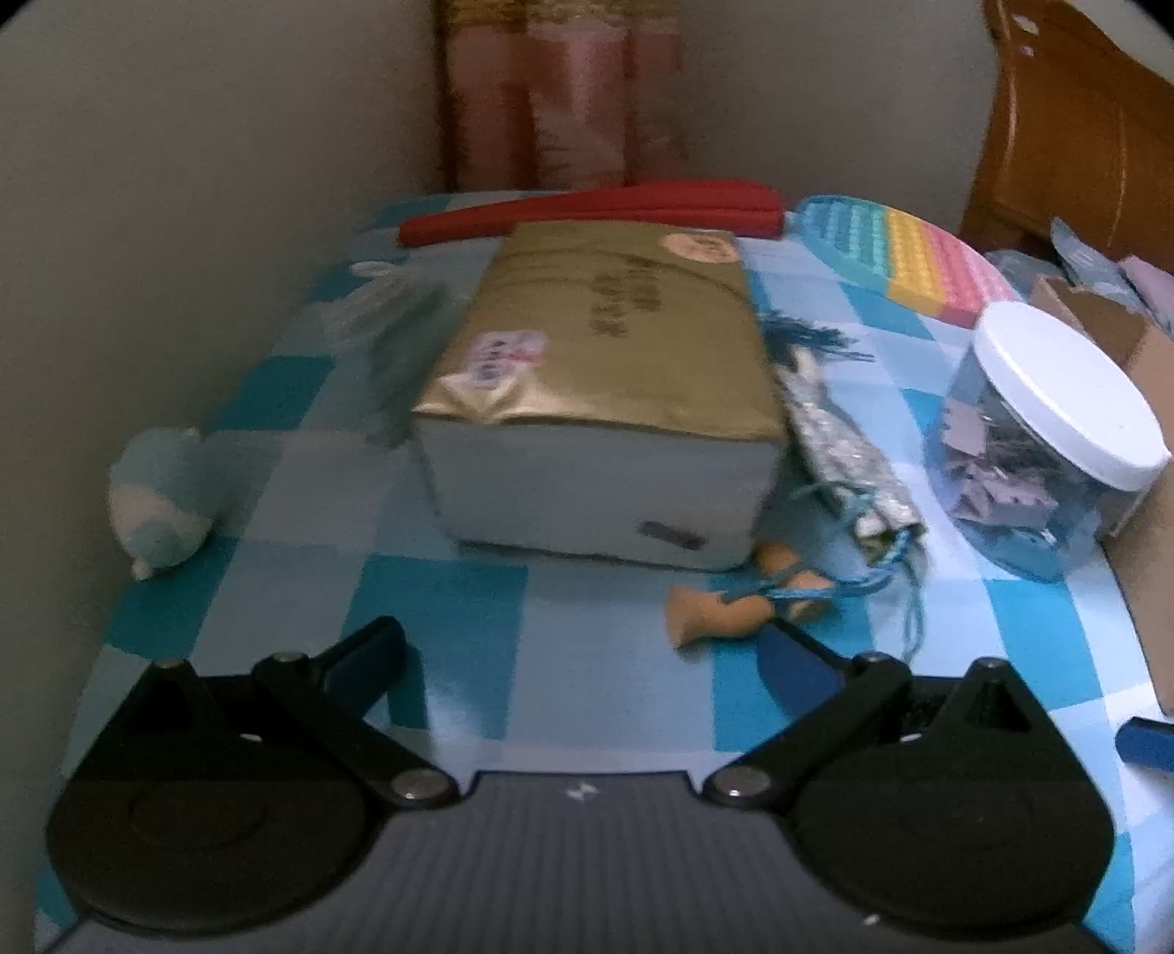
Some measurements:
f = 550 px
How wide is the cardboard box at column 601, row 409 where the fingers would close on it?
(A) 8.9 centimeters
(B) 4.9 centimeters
A
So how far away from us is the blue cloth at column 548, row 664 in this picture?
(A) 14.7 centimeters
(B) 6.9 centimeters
A
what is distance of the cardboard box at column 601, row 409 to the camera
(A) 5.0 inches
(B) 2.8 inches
A
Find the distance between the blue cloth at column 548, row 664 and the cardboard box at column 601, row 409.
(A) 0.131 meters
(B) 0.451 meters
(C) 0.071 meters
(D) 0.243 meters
C
